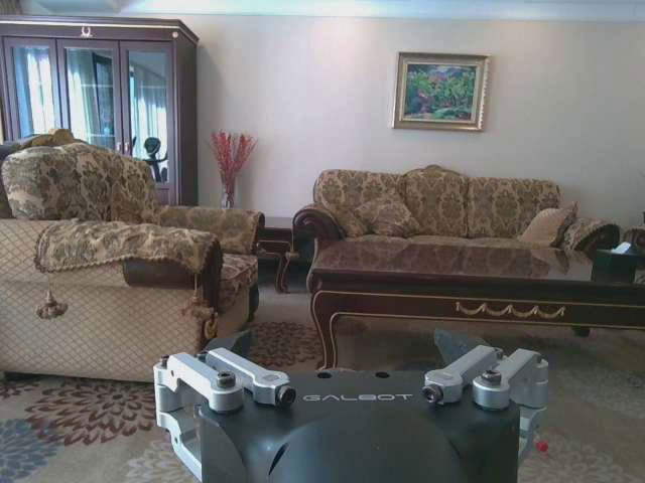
### I'd like the distance from the camera to the spot at (x=360, y=54). (Unit: feet)
11.2 feet

### I'd like the distance from the camera to the spot at (x=575, y=112). (Unit: feet)
11.2 feet

### I'd like the distance from the camera to the spot at (x=206, y=283). (Unit: feet)
5.0 feet

### I'd like the distance from the camera to the spot at (x=207, y=209). (Unit: feet)
7.6 feet

### I'd like the distance from the camera to the spot at (x=585, y=28). (Unit: feet)
10.8 feet

### I'd like the distance from the camera to the spot at (x=610, y=247). (Unit: feet)
8.6 feet

### what depth is the spot at (x=421, y=277) at
(Unit: feet)
5.3 feet

